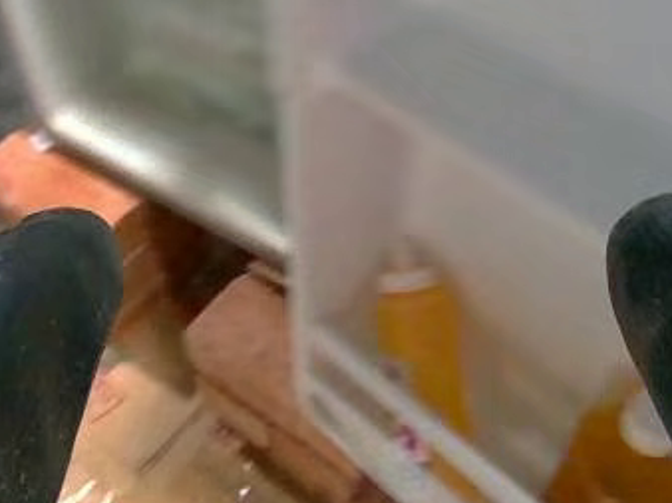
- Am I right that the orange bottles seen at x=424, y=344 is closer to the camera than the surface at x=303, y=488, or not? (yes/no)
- Yes
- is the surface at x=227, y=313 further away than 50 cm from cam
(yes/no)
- Yes
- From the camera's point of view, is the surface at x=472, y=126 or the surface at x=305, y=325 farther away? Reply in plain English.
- In terms of distance to the camera, between the surface at x=305, y=325 and the surface at x=472, y=126 the larger belongs to the surface at x=305, y=325.
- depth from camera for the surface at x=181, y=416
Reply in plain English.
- The surface at x=181, y=416 appears at a camera distance of 91.7 cm.
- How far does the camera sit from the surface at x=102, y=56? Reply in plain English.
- From where the picture was taken, the surface at x=102, y=56 is about 87.5 cm away.
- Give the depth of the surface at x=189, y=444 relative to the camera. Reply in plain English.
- The surface at x=189, y=444 lies at roughly 89.8 cm from the camera.
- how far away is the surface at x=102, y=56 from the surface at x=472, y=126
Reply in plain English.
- The real-world distance between the surface at x=472, y=126 and the surface at x=102, y=56 is approximately 63.9 cm.
